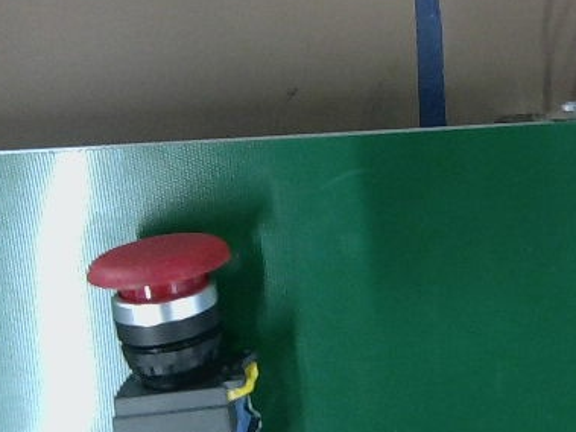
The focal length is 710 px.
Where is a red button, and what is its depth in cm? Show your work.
Pixel: (157, 268)
Endpoints: (94, 284), (228, 251)
Span in pixels = sqrt((228 - 94)^2 + (284 - 251)^2) = 138 px
Actual span ≈ 3.9 cm
Distance = focal length * actual span / span in pixels = 710 * 3.9 / 138 = 20.1 cm
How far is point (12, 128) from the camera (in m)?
0.29
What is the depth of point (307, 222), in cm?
21.8
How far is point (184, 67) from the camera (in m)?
0.28
